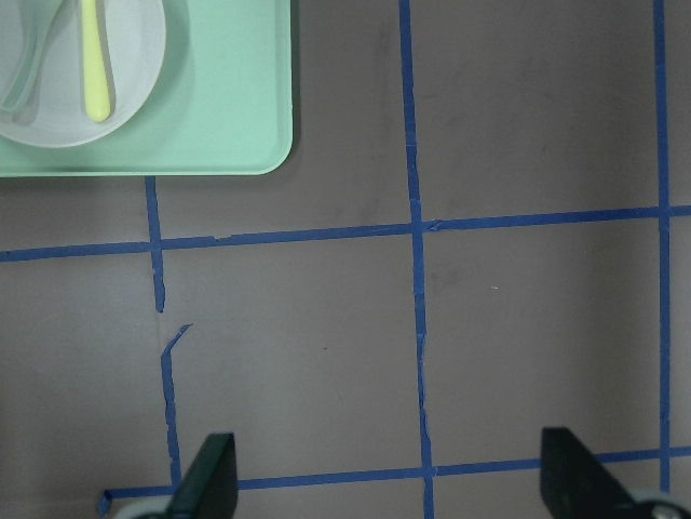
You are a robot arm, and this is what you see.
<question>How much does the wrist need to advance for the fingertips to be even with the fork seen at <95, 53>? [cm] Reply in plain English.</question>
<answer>To be level with the fork seen at <95, 53>, the gripper must still advance 30.4 cm.</answer>
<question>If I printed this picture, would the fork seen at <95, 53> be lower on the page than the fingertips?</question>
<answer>No.</answer>
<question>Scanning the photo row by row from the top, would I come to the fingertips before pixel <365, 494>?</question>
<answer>Yes.</answer>
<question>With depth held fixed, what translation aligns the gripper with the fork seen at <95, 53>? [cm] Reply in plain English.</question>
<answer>Relative to where the gripper currently aims, the fork seen at <95, 53> lies 23.8 cm left and 21.1 cm up.</answer>
